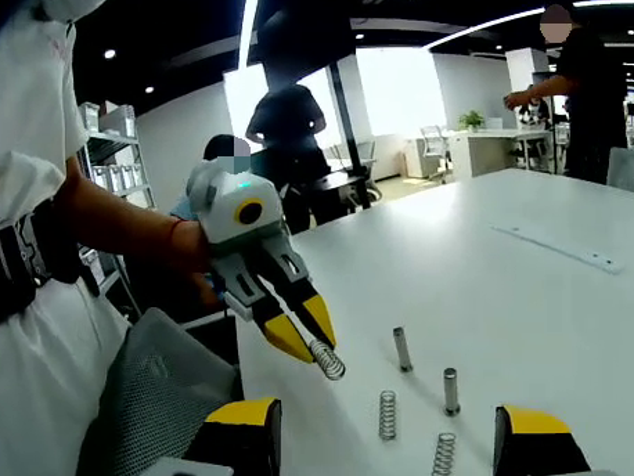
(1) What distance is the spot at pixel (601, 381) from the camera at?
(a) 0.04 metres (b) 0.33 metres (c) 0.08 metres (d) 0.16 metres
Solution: (d)
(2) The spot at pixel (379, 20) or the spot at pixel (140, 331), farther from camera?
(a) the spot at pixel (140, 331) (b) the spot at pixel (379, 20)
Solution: (b)
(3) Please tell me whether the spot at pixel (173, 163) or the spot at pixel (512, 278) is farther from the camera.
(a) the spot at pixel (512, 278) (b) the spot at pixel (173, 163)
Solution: (b)
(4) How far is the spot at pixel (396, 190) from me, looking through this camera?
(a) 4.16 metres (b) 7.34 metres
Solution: (a)
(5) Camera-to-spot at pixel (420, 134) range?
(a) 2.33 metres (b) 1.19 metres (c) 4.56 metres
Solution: (c)
